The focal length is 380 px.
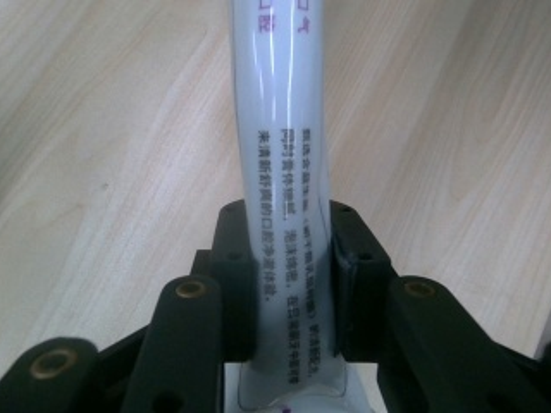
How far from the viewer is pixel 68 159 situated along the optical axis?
17.8 cm

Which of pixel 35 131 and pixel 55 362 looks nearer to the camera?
pixel 55 362

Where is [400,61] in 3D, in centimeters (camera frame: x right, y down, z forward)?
(7.0, -8.3, 21.7)

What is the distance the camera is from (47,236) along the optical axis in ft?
0.562

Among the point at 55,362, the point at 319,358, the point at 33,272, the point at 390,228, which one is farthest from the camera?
the point at 390,228

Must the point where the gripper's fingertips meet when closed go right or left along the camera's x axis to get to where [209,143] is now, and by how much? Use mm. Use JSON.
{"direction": "left", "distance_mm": 36}

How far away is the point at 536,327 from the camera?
20.6cm

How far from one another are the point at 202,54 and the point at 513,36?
0.185 m

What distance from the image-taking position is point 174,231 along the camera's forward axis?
0.182m

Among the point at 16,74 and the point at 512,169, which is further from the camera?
the point at 512,169

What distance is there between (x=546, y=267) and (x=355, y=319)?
7.42 inches

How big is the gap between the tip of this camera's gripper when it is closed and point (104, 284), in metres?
0.107

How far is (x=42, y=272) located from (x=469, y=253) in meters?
0.216

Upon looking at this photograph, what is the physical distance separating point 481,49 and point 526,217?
0.101 m

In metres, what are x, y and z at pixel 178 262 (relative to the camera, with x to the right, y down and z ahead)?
(-0.048, 0.027, 0.180)

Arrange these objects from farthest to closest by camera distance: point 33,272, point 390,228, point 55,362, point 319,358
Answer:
point 390,228 > point 33,272 > point 319,358 > point 55,362

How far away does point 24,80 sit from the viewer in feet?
0.589

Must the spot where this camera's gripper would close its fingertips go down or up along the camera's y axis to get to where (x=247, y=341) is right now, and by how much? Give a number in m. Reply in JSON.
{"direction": "down", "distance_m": 0.020}

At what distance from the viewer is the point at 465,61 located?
22.3 centimetres

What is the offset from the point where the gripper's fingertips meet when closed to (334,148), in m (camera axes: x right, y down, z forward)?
(0.030, -0.038, 0.088)

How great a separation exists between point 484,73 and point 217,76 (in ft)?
0.505

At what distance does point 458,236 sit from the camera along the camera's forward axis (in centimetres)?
20.6

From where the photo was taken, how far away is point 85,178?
178 mm

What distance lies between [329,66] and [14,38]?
166 mm

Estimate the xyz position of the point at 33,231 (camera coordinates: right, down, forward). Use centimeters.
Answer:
(-11.6, 1.2, 17.1)

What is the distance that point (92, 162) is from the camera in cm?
18.0

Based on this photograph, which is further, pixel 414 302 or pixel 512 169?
pixel 512 169
